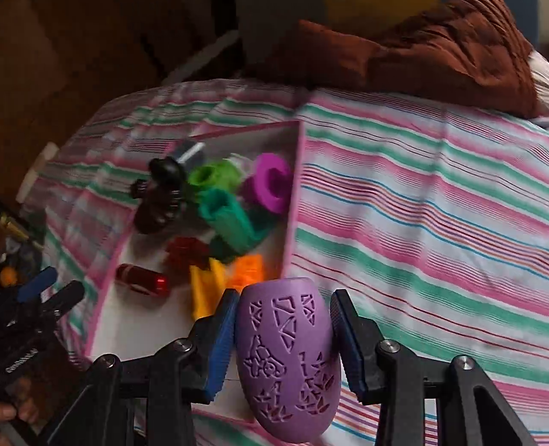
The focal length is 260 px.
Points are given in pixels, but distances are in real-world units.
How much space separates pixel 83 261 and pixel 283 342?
1.169 feet

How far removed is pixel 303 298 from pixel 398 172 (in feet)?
0.71

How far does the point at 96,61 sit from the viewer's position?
775mm

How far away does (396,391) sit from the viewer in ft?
0.18

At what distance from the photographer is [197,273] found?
0.21m

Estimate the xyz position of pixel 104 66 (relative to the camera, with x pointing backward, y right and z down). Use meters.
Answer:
(-0.824, -0.757, -0.687)

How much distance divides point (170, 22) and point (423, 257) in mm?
1533

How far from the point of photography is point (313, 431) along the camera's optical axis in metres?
0.08

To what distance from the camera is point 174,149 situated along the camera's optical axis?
0.29 metres

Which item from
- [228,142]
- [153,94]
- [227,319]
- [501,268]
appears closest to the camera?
[227,319]

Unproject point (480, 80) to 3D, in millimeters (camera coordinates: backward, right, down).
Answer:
(-256, 305, -217)

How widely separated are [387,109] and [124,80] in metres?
1.18

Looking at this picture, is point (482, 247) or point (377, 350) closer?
point (377, 350)

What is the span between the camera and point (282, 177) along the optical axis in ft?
0.82

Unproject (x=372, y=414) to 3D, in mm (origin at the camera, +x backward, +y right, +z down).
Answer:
(-141, 68, 136)

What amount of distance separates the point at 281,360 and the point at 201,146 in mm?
275

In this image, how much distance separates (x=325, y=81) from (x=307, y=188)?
0.691 ft

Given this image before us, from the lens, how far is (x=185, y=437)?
4.3 cm

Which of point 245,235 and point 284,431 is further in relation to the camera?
point 245,235

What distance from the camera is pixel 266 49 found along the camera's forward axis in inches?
34.82

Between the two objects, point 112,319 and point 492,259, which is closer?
point 492,259

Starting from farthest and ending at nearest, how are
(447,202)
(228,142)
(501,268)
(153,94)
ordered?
(153,94) → (228,142) → (447,202) → (501,268)

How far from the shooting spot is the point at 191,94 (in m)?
0.50
